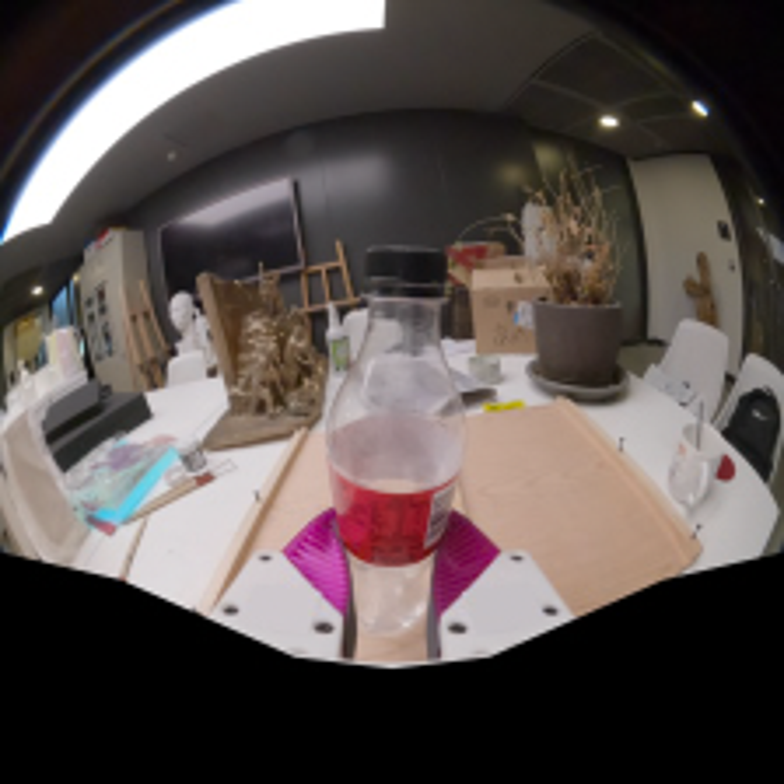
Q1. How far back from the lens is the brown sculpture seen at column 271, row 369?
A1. By my estimate, the brown sculpture seen at column 271, row 369 is 632 mm from the camera.

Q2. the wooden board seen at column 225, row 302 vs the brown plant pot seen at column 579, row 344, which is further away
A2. Of the wooden board seen at column 225, row 302 and the brown plant pot seen at column 579, row 344, the more distant from the viewpoint is the wooden board.

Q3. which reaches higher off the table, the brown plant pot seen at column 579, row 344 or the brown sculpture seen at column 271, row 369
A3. Of the brown plant pot seen at column 579, row 344 and the brown sculpture seen at column 271, row 369, the brown sculpture is taller.

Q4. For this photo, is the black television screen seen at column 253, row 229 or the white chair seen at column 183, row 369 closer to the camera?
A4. Of the two, the black television screen seen at column 253, row 229 and the white chair seen at column 183, row 369, the one nearest the camera is the white chair.

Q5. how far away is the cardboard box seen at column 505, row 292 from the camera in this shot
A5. Seen from the camera, the cardboard box seen at column 505, row 292 lies at a depth of 857 mm.

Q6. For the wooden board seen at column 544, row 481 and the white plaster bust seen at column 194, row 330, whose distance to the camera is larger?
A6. Between the wooden board seen at column 544, row 481 and the white plaster bust seen at column 194, row 330, the one lying at greater depth is the white plaster bust.

